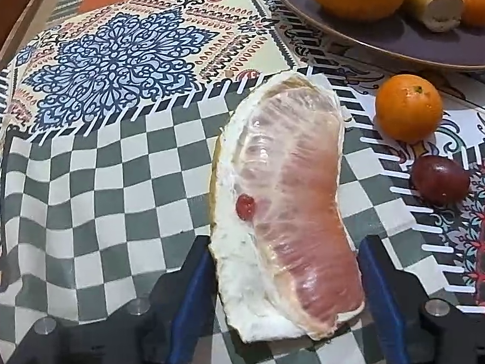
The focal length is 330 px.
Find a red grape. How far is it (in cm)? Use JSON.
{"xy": [441, 179], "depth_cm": 13.1}
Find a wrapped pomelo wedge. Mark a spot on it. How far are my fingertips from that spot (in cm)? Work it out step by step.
Where the fingertips would meet: pixel (290, 245), depth ≈ 13.1 cm
Wrapped pomelo wedge: pixel (290, 205), depth ≈ 11.5 cm
Forward = object depth − fingertip depth = 11.5 − 13.1 = -1.6 cm
Right of the fingertips ≈ 0.0 cm
Down from the fingertips ≈ -1.9 cm
Distance = √(forward² + right² + down²) = √((-1.6)² + 0.0² + (-1.9)²) = 2.5 cm
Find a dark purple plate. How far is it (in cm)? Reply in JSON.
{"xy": [398, 38], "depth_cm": 19.9}
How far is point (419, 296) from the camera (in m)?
0.08
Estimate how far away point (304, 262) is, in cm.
10.5
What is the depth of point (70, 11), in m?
0.58
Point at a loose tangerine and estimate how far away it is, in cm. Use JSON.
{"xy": [409, 108], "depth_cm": 14.3}
